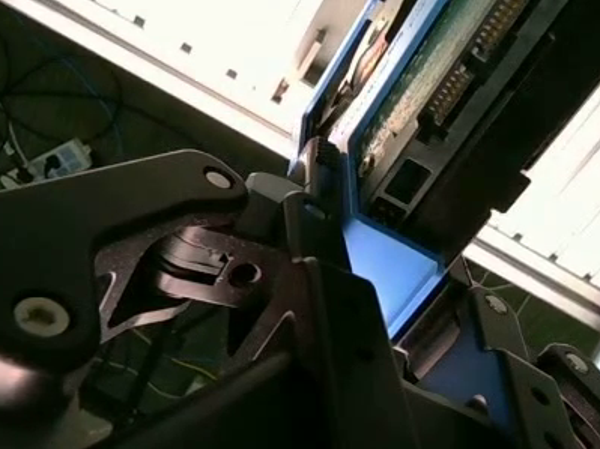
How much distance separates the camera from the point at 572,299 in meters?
0.538

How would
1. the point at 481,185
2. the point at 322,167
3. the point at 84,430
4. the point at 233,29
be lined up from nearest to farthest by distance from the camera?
the point at 84,430
the point at 481,185
the point at 322,167
the point at 233,29

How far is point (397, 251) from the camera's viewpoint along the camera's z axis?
133 mm

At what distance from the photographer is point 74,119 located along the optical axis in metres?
1.375

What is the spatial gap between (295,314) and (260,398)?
0.059 feet

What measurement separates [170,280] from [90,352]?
0.038 metres

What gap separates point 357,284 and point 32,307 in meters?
0.049

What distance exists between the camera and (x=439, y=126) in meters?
0.128

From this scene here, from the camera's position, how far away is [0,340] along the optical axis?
6.5cm

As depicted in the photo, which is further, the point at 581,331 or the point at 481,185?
the point at 581,331

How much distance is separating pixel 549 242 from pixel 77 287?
50.3cm

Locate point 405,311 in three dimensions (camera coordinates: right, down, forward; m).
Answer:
(0.025, 0.021, 0.139)

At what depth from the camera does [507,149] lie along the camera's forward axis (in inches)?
4.92

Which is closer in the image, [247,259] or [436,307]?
[247,259]

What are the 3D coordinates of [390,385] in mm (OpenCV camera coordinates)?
(13, 22, 81)

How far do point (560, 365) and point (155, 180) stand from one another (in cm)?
8.8

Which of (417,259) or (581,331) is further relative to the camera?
(581,331)

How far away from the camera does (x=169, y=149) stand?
1395mm

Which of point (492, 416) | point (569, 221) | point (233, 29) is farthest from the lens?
point (569, 221)

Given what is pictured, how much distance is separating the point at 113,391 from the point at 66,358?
1770 millimetres

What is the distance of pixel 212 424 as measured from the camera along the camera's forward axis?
0.071 metres

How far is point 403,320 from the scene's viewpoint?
0.138 m

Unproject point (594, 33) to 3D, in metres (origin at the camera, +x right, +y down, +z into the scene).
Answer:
(0.056, -0.036, 0.113)
